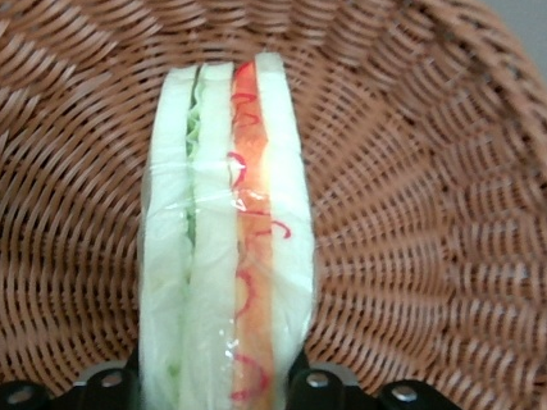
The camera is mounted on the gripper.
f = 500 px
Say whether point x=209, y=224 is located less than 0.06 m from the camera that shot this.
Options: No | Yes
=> No
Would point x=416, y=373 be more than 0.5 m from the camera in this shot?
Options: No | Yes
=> No
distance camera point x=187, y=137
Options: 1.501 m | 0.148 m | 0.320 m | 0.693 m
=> 0.148 m
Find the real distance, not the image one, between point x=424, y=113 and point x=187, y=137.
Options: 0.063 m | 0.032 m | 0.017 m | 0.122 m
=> 0.122 m
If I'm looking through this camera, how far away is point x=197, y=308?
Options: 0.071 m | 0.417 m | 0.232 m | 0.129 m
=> 0.129 m
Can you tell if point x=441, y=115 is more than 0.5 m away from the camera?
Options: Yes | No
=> No
